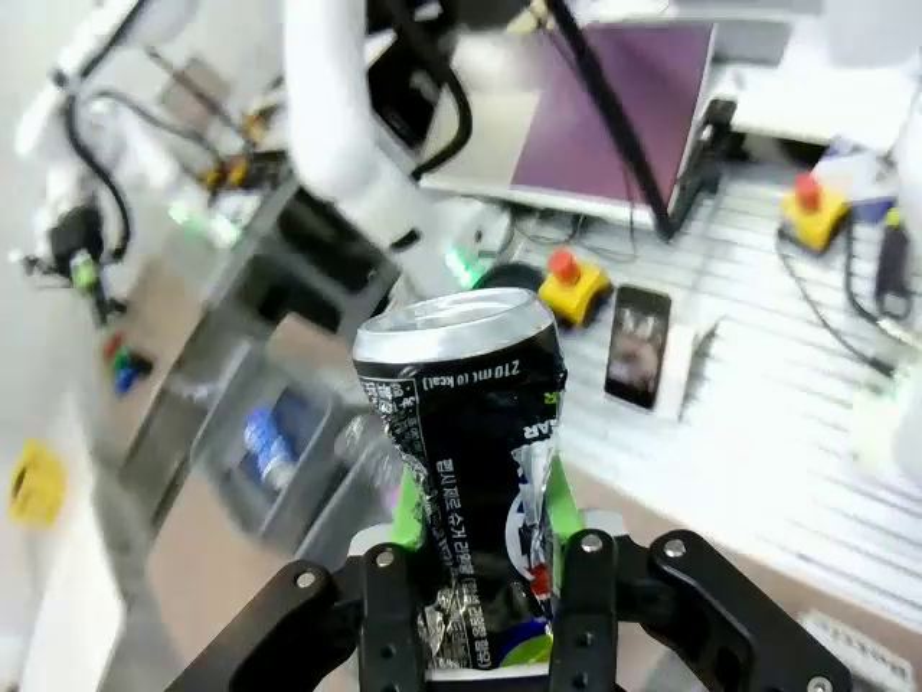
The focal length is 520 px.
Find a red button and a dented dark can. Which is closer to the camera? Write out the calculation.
Red button: at (562, 265), depth ~ 70.7 cm
Dented dark can: at (463, 374), depth ~ 11.2 cm
Depths: 11.2 < 70.7
Closer to the camera: dented dark can
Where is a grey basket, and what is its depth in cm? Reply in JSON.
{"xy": [280, 519], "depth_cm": 60.4}
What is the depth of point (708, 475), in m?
0.552
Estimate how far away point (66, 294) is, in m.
2.316
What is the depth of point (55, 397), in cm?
239.2
